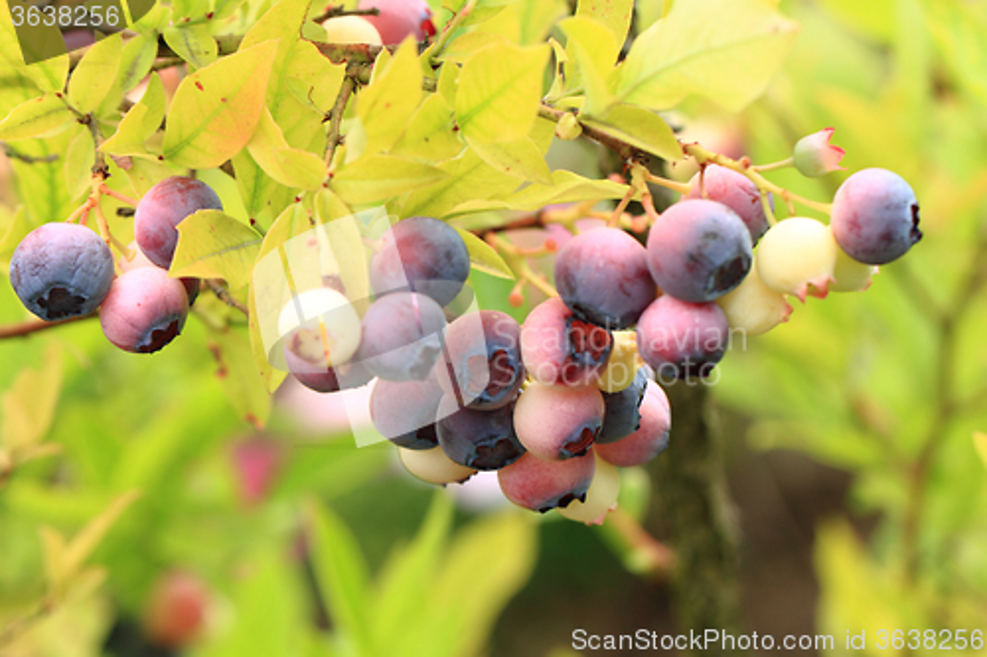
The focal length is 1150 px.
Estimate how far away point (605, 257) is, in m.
0.15
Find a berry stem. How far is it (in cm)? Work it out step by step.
Location: (753, 176)
Endpoints: (683, 145), (828, 214)
Size in the image = √((828 - 683)² + (214 - 145)²) = 161 px
True size ≈ 2.2 cm
Depth = focal length · true size / size in the image = 1150 · 2.2 / 161 = 15.7 cm
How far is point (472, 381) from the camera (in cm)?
15.7
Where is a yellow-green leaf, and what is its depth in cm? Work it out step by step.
Location: (218, 109)
Endpoints: (176, 162), (271, 42)
Size in the image = √((271 - 176)² + (162 - 42)²) = 153 px
True size ≈ 2.1 cm
Depth = focal length · true size / size in the image = 1150 · 2.1 / 153 = 15.8 cm
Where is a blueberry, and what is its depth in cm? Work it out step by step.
Location: (699, 251)
Endpoints: (648, 265), (749, 235)
Size in the image = √((749 - 648)² + (265 - 235)²) = 105 px
True size ≈ 1.3 cm
Depth = focal length · true size / size in the image = 1150 · 1.3 / 105 = 14.2 cm
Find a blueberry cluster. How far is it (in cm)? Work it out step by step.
Location: (95, 281)
Endpoints: (22, 300), (222, 208)
Size in the image = √((222 - 22)² + (300 - 208)²) = 220 px
True size ≈ 3.1 cm
Depth = focal length · true size / size in the image = 1150 · 3.1 / 220 = 16.2 cm
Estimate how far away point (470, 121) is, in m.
0.15
